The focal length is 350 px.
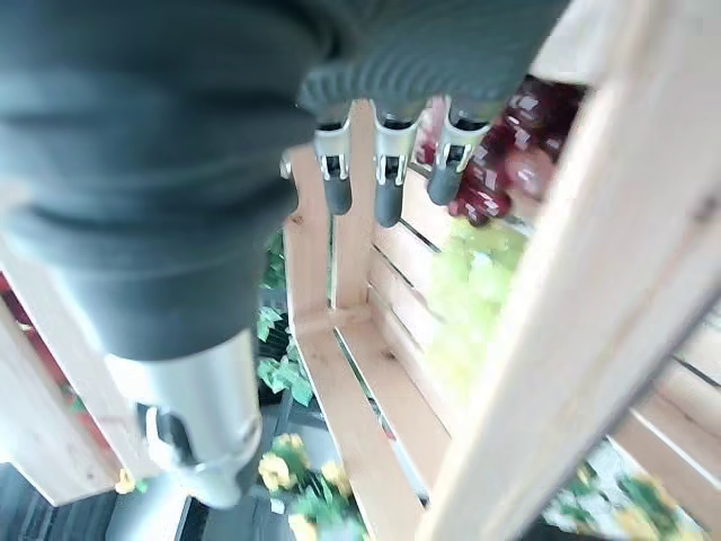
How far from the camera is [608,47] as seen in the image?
0.236ft

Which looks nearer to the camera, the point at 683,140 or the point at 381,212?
the point at 683,140

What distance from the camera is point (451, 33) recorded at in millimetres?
64

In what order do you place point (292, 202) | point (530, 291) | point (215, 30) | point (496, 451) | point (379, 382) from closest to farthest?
point (215, 30), point (292, 202), point (530, 291), point (496, 451), point (379, 382)

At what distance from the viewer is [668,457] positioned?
0.652 ft

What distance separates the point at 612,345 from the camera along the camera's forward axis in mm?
128

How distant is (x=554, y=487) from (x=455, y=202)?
0.178m

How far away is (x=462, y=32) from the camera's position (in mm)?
64

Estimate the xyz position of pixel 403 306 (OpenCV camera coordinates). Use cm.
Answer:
(7.5, 2.3, 44.1)

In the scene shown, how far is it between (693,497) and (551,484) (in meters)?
0.082

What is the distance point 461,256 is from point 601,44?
0.159 m

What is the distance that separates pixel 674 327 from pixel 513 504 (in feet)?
0.403

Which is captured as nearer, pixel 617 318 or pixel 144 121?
pixel 144 121

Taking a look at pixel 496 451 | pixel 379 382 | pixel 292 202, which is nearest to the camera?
pixel 292 202

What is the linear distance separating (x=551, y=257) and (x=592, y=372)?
7.0cm

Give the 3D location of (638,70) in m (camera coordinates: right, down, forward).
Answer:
(0.059, -0.043, 0.070)

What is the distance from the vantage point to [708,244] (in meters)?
0.108

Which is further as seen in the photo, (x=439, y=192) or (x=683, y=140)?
(x=439, y=192)

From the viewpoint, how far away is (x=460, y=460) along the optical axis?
150 mm

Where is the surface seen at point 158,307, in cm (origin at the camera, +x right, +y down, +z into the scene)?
(-3.2, 0.3, 6.2)

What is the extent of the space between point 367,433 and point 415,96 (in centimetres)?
40.1

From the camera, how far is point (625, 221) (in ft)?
0.306

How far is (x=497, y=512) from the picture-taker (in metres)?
0.193
